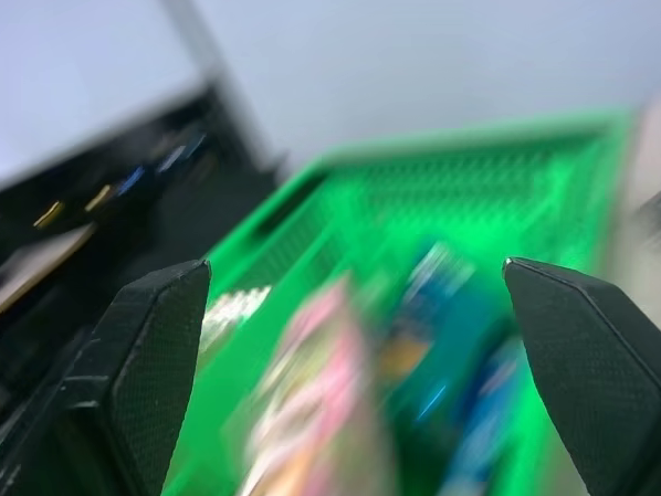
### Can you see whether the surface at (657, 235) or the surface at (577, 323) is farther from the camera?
the surface at (657, 235)

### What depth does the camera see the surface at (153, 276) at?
8.5 centimeters

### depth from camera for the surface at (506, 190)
32.2 centimeters

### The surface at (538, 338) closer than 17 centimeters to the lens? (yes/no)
yes

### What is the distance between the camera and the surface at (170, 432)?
7.6 centimeters

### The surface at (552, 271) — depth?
8.4 centimeters

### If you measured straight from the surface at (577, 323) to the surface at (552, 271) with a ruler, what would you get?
1.3 centimeters

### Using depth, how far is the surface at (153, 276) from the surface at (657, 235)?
37.2 centimeters

